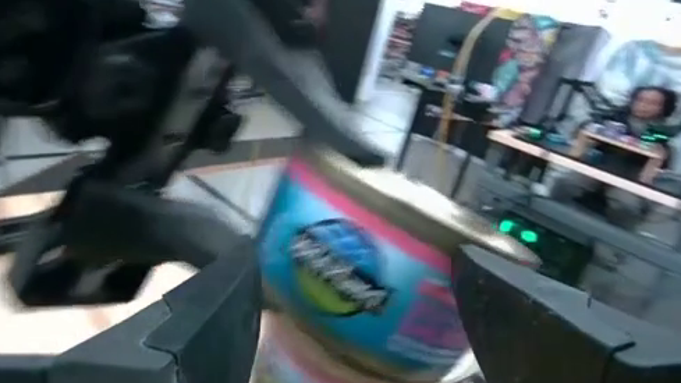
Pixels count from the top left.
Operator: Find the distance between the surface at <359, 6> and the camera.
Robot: Depth: 600.6 centimetres.
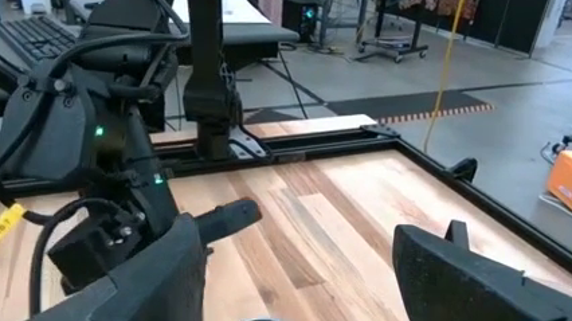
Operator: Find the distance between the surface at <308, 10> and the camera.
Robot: Depth: 518.7 centimetres.
